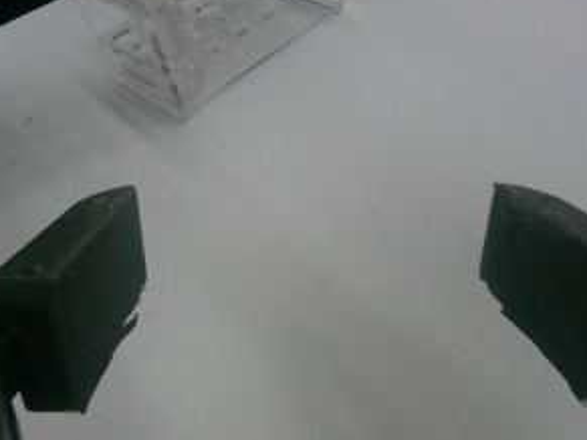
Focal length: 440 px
Comparing how far pixel x=527, y=267 and pixel x=483, y=142 are from the camera, the farther is pixel x=483, y=142.
Comparing how far pixel x=563, y=7 and pixel x=178, y=340 are from the camera, the farther is pixel x=563, y=7.
Comparing how far pixel x=142, y=45 and pixel x=394, y=45 are from the camera, the farther is pixel x=394, y=45.
Seen from the camera, pixel x=315, y=342 lies at a depth of 17.6 centimetres.
